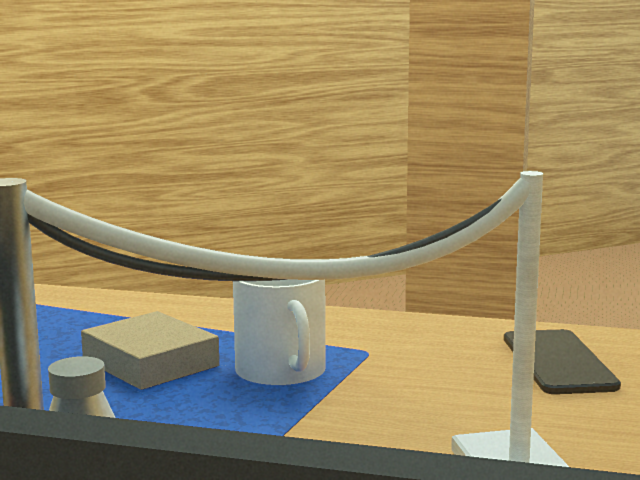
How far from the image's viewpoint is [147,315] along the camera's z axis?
1.02 m

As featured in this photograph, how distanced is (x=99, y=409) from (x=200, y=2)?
297.3 cm

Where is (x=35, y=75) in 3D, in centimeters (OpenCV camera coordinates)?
(-87.7, -50.7, 325.1)

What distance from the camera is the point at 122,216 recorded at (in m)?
3.46

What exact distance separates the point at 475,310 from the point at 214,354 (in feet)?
5.47

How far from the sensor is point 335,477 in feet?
1.10

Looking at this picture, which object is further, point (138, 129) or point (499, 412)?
point (138, 129)

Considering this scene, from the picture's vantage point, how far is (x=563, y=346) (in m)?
1.00

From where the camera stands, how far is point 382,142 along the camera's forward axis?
379.0 cm

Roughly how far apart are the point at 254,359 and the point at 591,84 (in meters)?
3.44

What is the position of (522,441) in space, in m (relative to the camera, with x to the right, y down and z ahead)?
(0.142, 0.141, 0.739)

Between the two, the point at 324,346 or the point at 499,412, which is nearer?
the point at 499,412

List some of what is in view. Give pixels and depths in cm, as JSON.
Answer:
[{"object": "phone", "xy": [567, 364], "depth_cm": 95.1}]

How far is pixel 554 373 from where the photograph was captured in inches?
36.62

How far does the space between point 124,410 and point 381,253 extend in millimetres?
305

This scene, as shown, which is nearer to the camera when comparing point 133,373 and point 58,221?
point 58,221

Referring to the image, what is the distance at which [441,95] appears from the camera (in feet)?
8.06

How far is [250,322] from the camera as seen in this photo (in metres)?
0.92
